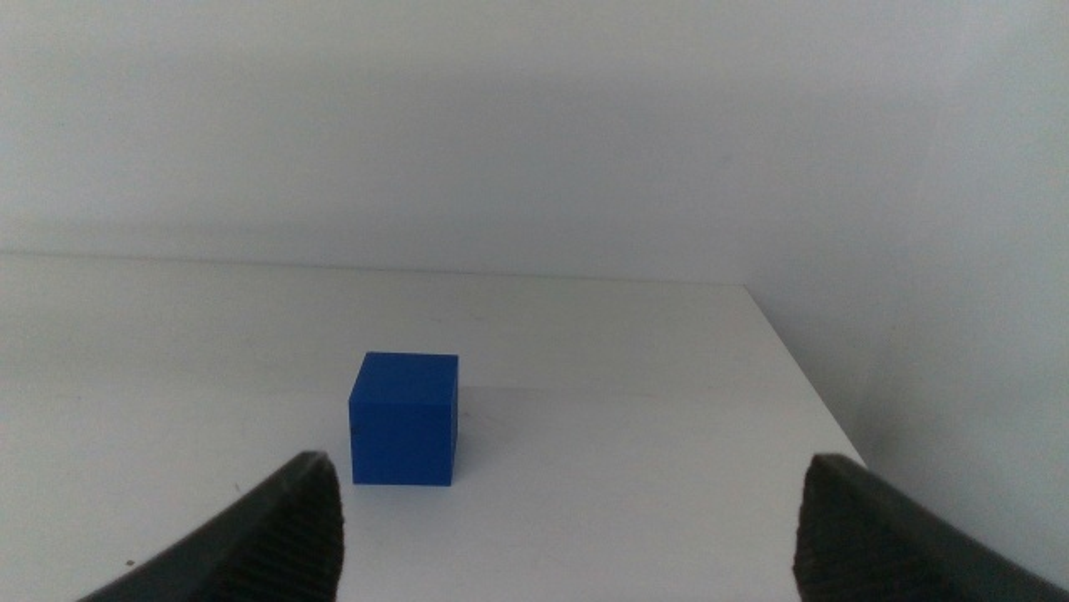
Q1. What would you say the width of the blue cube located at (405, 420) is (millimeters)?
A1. 53 mm

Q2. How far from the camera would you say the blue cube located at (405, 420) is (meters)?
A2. 0.374 m

